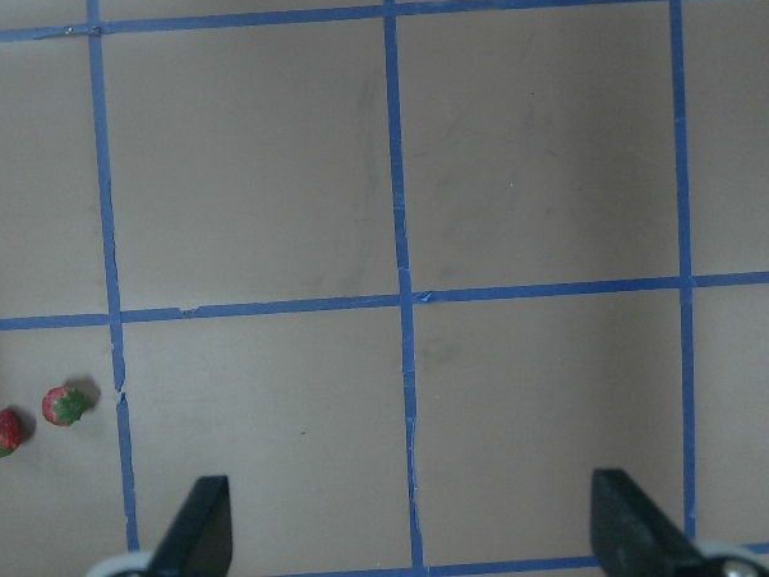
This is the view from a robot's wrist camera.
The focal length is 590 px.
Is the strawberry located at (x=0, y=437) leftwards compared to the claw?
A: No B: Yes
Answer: B: Yes
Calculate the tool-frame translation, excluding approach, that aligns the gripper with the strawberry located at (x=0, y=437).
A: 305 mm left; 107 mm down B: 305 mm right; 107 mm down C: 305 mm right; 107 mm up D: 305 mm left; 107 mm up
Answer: A: 305 mm left; 107 mm down
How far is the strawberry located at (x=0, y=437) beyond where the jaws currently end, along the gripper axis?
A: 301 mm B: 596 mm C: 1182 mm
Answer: A: 301 mm
